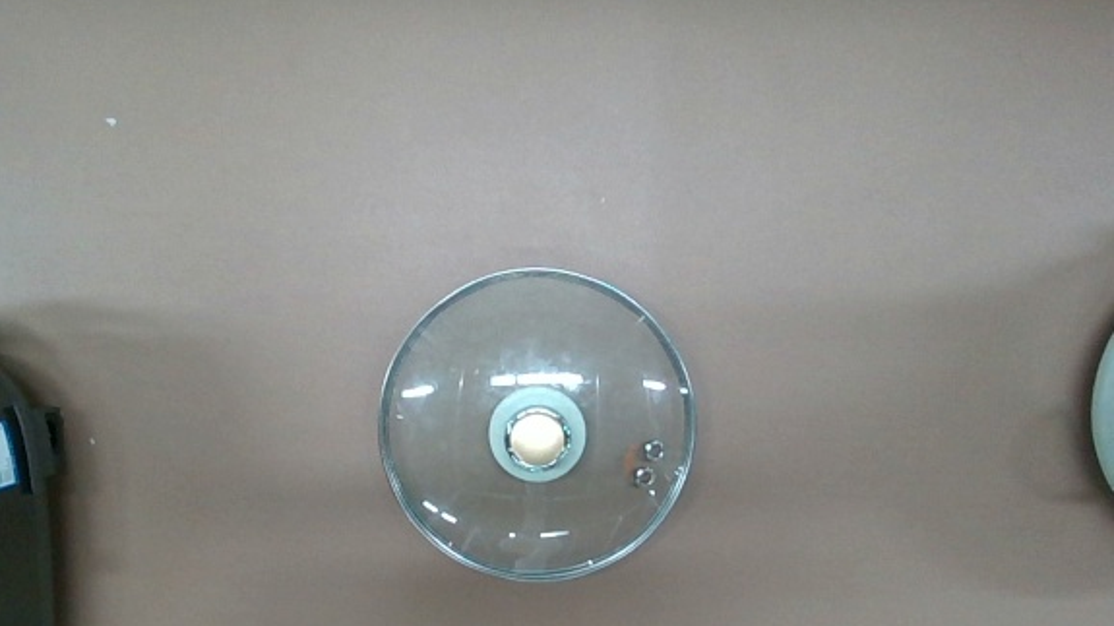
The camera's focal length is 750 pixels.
(1) Can I get the width of the lid? (in meters) Answer in JSON.
Solution: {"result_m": 0.237}
(2) Camera-to-lid range? (in meters) Answer in JSON.
Solution: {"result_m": 0.514}
